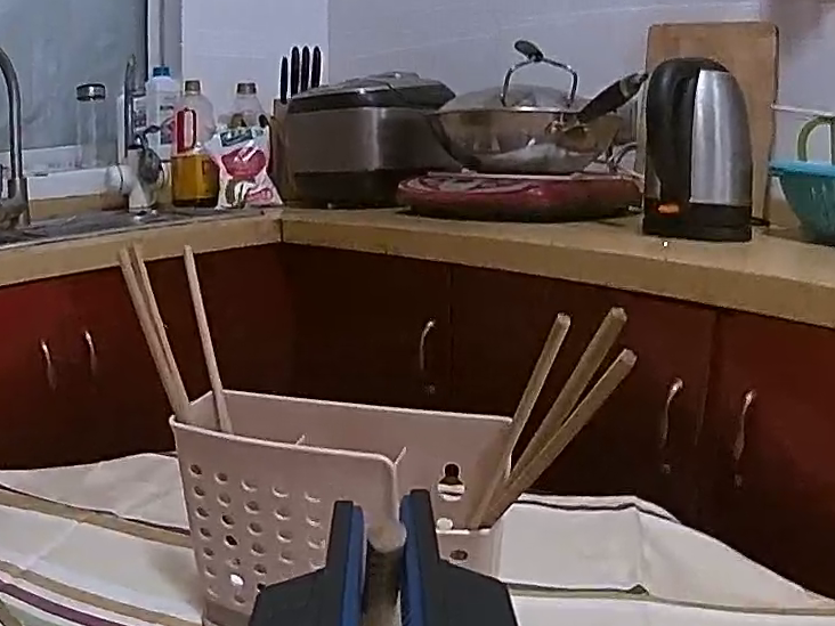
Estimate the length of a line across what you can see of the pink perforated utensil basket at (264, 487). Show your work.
True size ~ 17.8 cm
Edges: (188, 519), (492, 468)
Apparent size = sqrt((492 - 188)**2 + (519 - 468)**2) = 308 px
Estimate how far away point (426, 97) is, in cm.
121.1
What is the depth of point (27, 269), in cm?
83.5
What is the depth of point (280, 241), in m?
1.116
